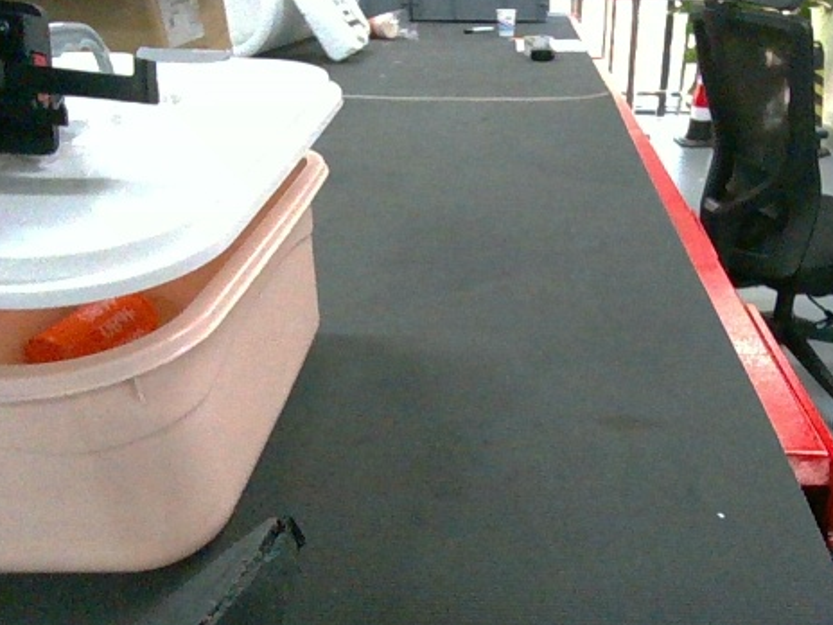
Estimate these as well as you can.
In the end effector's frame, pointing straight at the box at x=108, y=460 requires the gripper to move down.
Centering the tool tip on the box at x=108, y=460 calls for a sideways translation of 18.8 cm left.
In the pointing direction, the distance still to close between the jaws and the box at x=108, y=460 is 16.9 cm.
